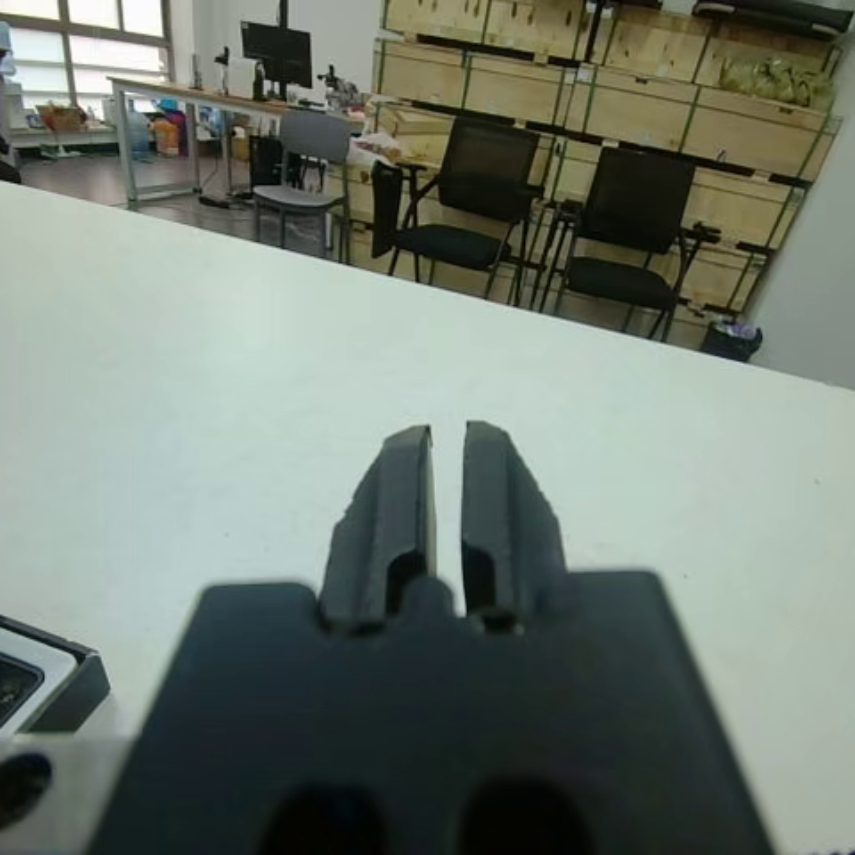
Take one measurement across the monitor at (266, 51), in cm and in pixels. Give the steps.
Physical size ≈ 48.8 cm
Opposite edges: (242, 47), (310, 60)
Size in the image = √((310 − 242)² + (60 − 47)²) = 69 px
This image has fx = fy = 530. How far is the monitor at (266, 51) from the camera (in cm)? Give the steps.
Depth = focal length × physical size ÷ size in the image = 530 × 48.8 ÷ 69 = 374.8 cm
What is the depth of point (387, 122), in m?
2.98
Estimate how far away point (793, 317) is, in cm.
233.7
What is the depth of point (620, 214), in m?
2.33
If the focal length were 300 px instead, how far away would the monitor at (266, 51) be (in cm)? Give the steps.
Depth = focal length × physical size ÷ size in the image = 300 × 48.8 ÷ 69 = 212.2 cm
